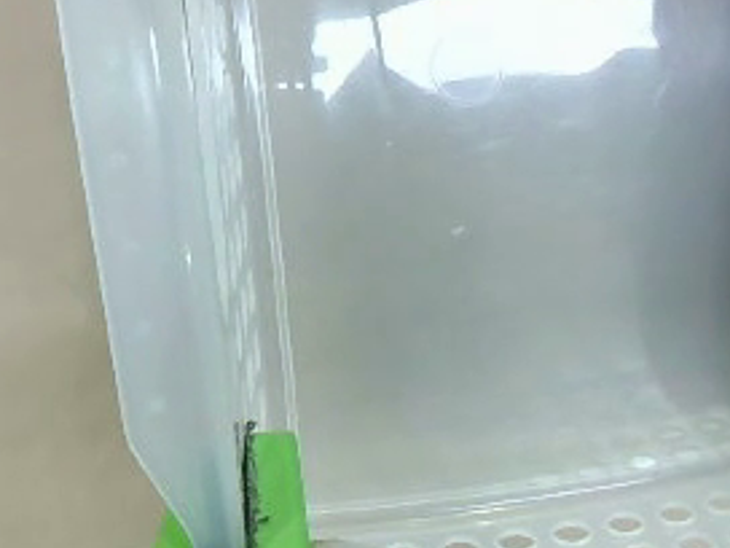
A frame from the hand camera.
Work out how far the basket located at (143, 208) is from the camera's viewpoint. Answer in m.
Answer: 0.107
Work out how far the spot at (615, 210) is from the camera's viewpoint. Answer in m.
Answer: 0.203
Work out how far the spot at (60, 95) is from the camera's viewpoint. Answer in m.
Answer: 0.190
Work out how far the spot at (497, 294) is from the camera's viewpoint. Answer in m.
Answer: 0.208
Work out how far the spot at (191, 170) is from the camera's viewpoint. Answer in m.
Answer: 0.123
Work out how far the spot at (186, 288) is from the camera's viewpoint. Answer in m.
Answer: 0.112
